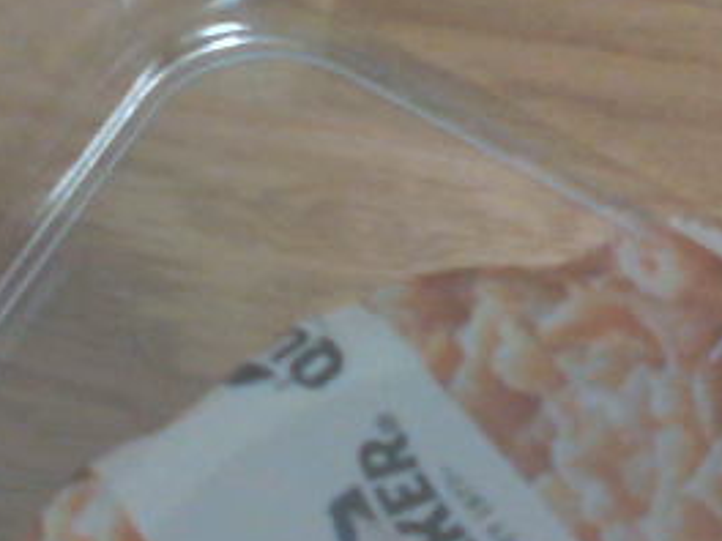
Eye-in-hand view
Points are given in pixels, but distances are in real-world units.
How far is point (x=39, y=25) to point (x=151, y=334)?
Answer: ~63 mm
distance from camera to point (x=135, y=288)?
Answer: It's about 301 mm away.
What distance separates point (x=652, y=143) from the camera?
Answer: Roughly 331 mm from the viewpoint.
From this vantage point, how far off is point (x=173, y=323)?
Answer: Its depth is about 300 mm.
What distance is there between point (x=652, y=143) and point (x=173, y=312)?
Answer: About 100 mm.
